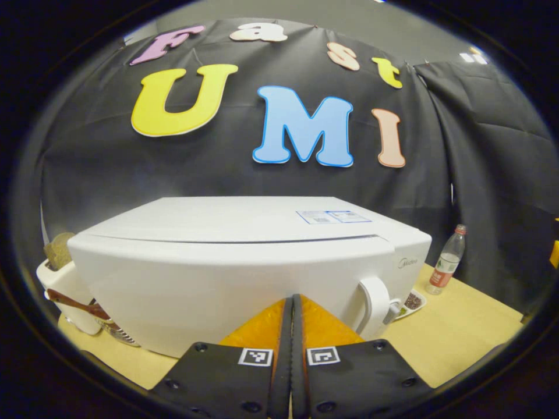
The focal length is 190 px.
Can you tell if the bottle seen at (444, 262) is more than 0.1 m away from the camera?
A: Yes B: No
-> A
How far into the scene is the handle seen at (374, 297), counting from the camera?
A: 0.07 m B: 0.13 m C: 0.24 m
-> B
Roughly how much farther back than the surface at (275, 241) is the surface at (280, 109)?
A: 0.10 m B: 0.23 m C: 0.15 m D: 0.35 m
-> D
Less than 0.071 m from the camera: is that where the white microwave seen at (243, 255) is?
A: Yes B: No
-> B
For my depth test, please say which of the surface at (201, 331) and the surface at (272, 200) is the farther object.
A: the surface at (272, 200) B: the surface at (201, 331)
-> A
